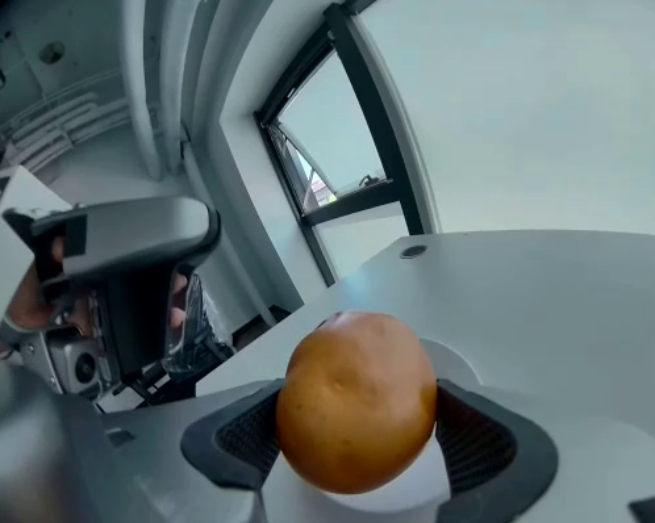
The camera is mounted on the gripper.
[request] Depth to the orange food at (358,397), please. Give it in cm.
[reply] 5.4
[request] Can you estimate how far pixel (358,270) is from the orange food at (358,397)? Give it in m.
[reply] 0.405
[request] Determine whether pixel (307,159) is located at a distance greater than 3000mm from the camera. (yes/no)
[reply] no
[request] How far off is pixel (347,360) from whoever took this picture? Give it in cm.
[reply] 6.1
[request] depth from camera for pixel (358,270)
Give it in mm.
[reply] 453
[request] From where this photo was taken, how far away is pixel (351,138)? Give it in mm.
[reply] 1063
